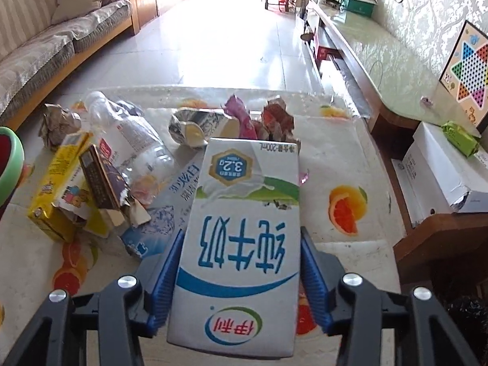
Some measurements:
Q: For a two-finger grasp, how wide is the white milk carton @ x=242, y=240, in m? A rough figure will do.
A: 0.05m
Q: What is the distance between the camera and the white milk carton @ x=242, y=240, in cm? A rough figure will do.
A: 10cm
